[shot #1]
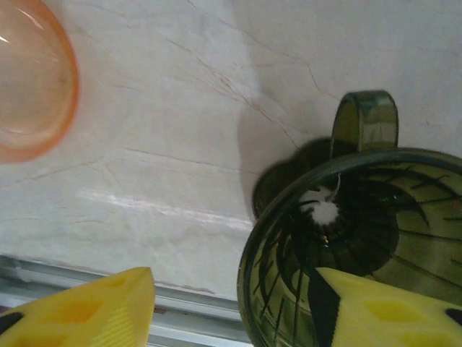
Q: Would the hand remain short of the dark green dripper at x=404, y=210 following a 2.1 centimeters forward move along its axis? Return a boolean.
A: true
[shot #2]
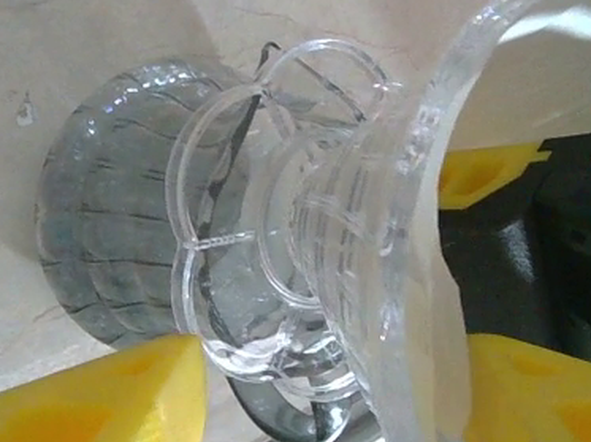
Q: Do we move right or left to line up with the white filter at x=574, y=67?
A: right
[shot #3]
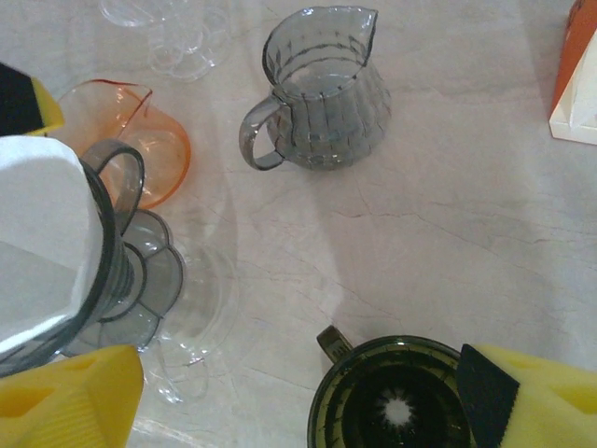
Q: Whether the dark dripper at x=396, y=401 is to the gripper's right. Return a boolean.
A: true
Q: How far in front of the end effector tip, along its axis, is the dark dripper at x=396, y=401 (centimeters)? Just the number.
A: 11
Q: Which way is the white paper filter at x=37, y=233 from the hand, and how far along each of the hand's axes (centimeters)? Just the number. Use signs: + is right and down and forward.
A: [-11, 0, 6]
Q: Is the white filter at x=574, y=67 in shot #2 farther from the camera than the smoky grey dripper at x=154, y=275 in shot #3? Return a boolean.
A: false
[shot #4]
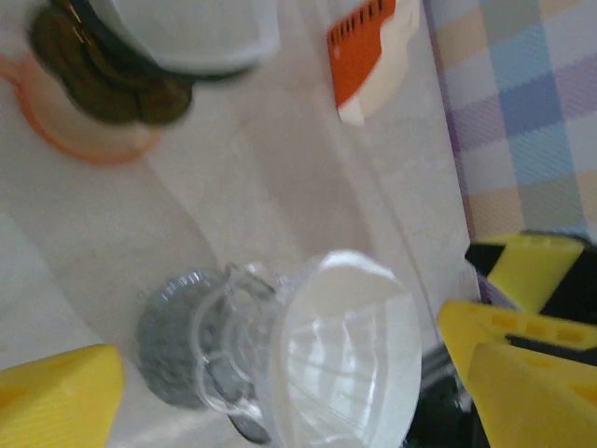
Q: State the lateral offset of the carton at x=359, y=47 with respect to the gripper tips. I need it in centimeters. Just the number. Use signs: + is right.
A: 8
